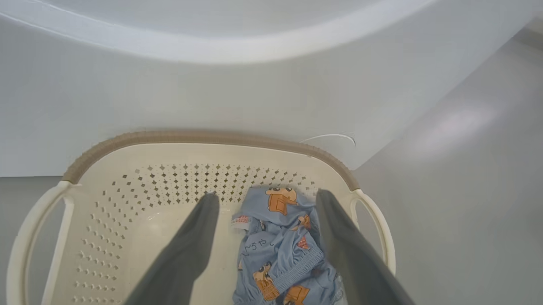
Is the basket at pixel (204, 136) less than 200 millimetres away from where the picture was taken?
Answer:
no
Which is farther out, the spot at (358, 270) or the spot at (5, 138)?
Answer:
the spot at (5, 138)
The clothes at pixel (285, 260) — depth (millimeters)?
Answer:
approx. 270 millimetres
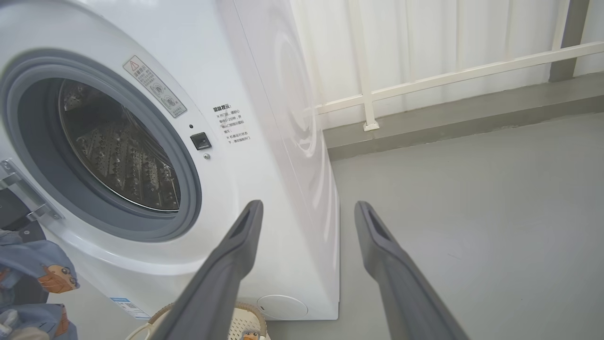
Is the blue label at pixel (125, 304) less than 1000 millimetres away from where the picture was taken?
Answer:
yes
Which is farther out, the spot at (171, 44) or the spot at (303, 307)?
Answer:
the spot at (303, 307)
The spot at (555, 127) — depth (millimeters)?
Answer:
approx. 863 millimetres
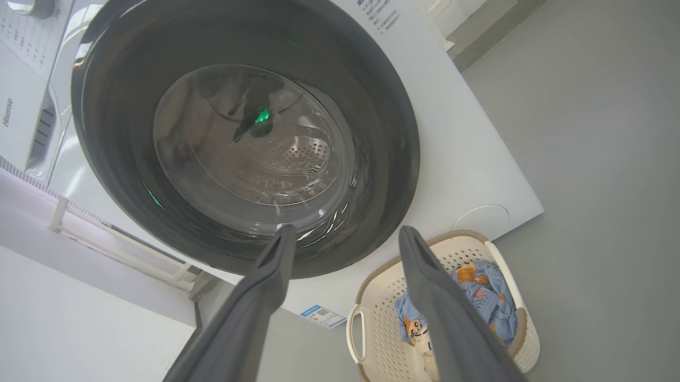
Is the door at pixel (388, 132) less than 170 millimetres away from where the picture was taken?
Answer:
no
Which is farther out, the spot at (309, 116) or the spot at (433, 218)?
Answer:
the spot at (433, 218)
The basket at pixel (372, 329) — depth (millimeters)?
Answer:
approx. 532 millimetres
